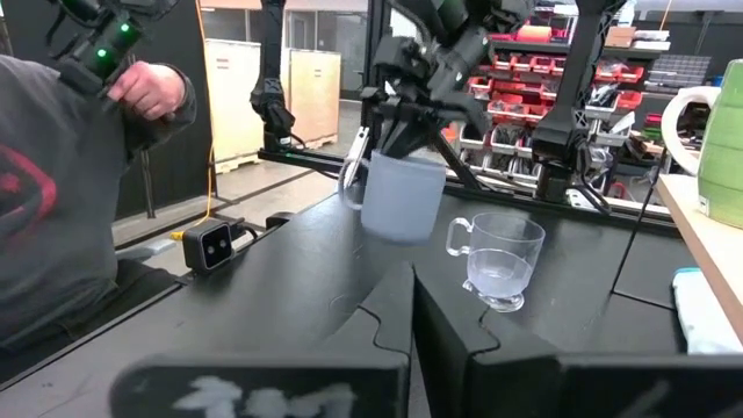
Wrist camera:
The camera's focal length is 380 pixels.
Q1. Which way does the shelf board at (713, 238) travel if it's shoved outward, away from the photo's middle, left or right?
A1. Right.

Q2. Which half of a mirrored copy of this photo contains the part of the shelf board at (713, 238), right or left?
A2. Left.

